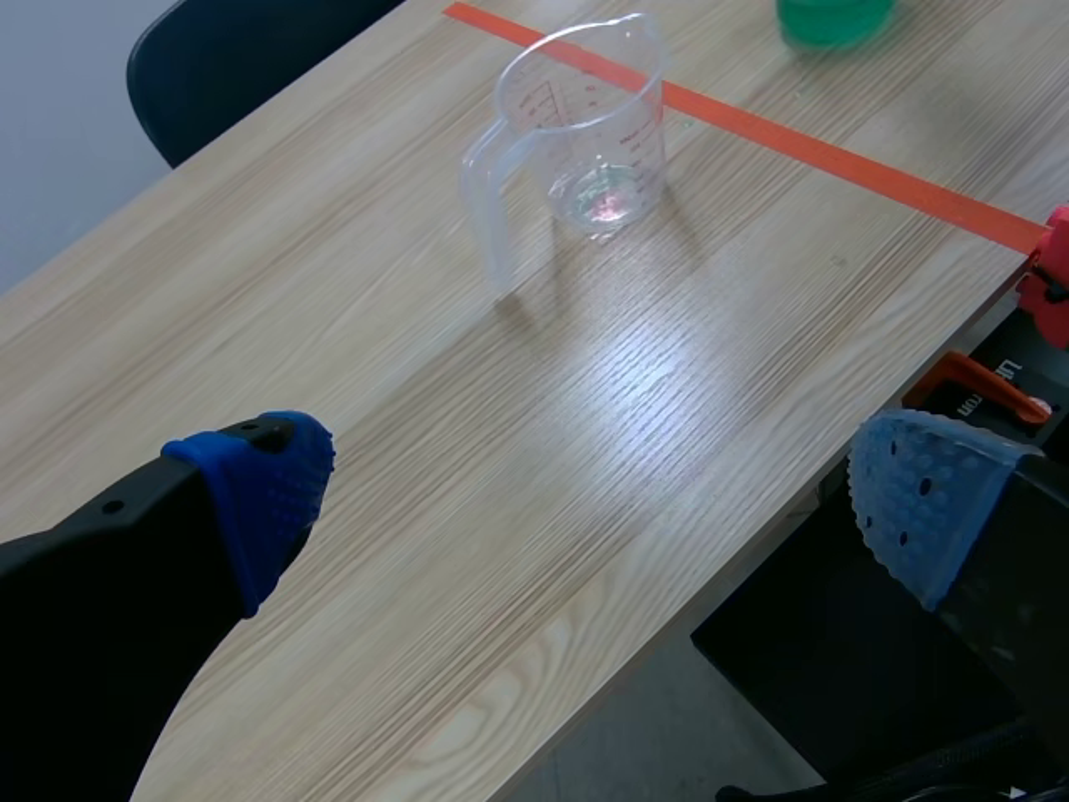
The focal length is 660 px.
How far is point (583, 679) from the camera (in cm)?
27.0
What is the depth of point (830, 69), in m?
0.416
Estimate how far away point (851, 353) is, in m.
0.311
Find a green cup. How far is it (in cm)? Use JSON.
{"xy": [822, 32], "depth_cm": 42.1}
